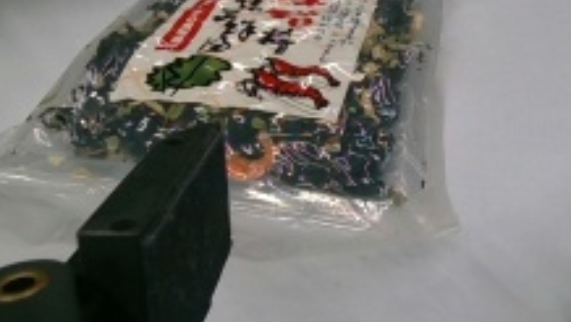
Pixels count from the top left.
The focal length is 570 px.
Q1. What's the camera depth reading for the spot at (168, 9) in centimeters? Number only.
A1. 30

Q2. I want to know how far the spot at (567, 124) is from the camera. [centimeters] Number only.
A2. 23

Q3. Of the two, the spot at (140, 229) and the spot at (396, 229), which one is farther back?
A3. spot at (396, 229)

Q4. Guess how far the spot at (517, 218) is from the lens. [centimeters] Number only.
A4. 20

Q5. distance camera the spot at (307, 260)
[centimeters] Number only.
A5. 19

